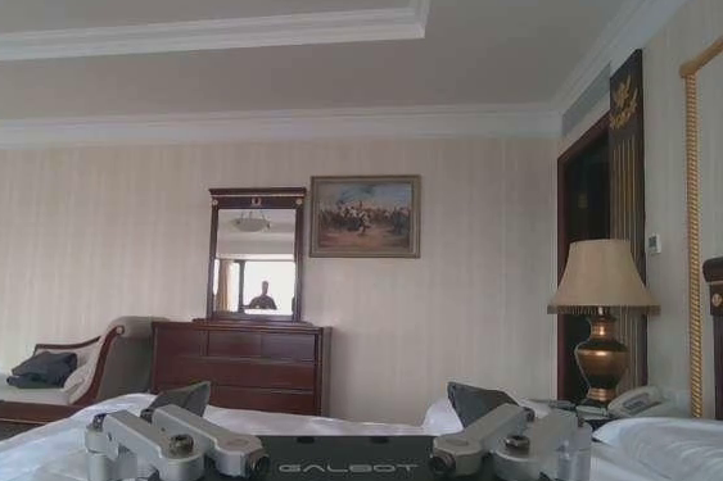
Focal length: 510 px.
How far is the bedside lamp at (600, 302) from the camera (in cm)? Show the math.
True span ≈ 57.0 cm
Opposite edges: (578, 242), (626, 368)
Apparent span = √((626 - 578)² + (368 - 242)²) = 135 px
Distance = focal length × true span / apparent span = 510 × 57.0 / 135 = 215.3 cm
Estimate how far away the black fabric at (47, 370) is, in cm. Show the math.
True span ≈ 42.6 cm
Opposite edges: (12, 370), (73, 370)
Apparent span = 73 - 12 = 61 px
Distance = focal length × true span / apparent span = 510 × 42.6 / 61 = 356.2 cm
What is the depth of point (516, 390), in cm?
341.2
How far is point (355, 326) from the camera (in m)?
3.650
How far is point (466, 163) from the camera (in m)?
3.616
